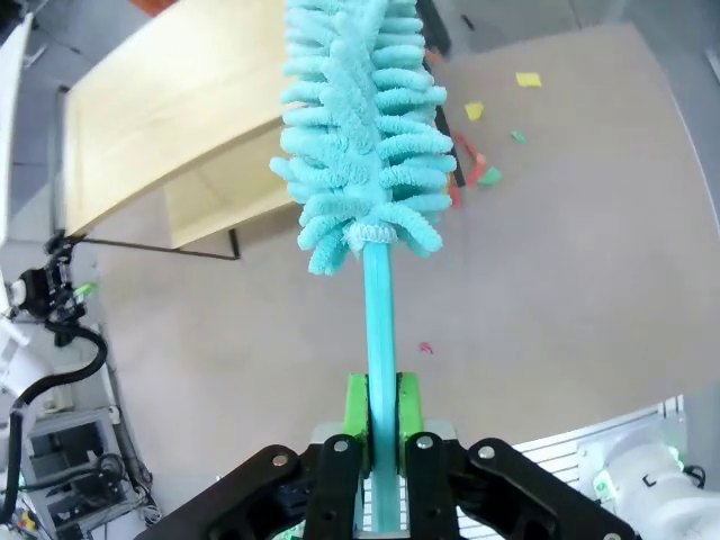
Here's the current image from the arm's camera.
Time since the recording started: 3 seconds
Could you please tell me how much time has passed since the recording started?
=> 3 seconds
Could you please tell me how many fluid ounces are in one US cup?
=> 8 US fluid ounces
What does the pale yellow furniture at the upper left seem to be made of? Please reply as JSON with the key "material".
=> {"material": "wood"}
Of pixel (55, 28) and pixel (357, 335), which has the smaller depth? Answer in a sentence.
=> Pixel (357, 335) is the nearer one.
I want to know how far pixel (129, 397) is from the camera. Tell me briefly.
=> Estimated at 78.5 centimeters.
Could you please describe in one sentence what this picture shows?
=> A gripper with black arms and green fingertips holds a fluffy teal duster upright above a brownish-grey surface, with a pale wooden piece of furniture, small colourful scraps and robotic equipment around it.
the depth at the teal duster seen at (360, 135)? Answer in a sentence.
=> It's about 13.2 centimeters away.
